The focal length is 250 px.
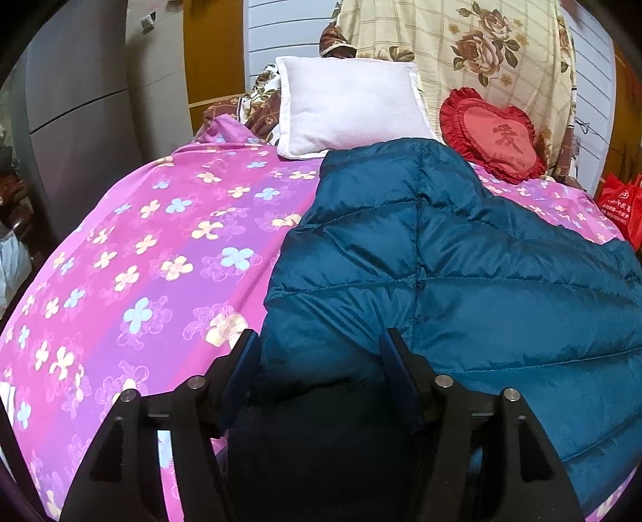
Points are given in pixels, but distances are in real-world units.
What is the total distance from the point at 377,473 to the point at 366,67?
760 millimetres

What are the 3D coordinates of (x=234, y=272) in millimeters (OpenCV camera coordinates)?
(-86, 3, 233)

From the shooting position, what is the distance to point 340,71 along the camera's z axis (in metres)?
0.486

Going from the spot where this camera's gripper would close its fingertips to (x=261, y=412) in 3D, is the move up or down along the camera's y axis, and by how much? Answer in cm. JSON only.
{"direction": "down", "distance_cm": 2.9}

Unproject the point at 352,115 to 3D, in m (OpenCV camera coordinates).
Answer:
(0.071, -0.346, 0.474)

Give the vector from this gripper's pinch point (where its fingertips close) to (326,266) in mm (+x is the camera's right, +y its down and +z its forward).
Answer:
(3, -37, 10)

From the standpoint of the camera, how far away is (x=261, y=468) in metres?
0.074

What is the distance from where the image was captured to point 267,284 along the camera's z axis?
221 millimetres

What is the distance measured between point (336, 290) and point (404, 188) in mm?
90

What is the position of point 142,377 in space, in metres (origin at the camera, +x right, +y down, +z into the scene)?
(-0.143, 0.086, 0.145)

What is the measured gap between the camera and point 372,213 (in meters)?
0.156

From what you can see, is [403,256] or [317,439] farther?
[403,256]

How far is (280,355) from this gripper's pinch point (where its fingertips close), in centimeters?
2.6

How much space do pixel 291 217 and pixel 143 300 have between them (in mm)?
199

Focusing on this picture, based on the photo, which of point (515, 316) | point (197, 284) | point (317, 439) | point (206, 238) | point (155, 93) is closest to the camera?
point (317, 439)

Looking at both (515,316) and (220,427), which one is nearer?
(220,427)

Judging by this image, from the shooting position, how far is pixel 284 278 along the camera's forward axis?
0.142m

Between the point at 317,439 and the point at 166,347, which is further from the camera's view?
the point at 166,347

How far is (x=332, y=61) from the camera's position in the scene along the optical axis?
497 mm

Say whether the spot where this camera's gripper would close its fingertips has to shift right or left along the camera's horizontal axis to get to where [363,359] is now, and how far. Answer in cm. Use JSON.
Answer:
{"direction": "right", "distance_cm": 2.1}

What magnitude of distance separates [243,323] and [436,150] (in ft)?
0.692

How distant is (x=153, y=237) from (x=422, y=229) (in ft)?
1.062

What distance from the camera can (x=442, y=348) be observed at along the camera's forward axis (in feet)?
0.369

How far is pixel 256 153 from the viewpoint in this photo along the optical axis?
1.723 feet

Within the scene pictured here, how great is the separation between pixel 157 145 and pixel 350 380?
1577 mm

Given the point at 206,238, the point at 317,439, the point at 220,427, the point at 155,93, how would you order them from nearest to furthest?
the point at 220,427 < the point at 317,439 < the point at 206,238 < the point at 155,93

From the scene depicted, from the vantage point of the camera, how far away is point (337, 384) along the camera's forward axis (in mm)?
106
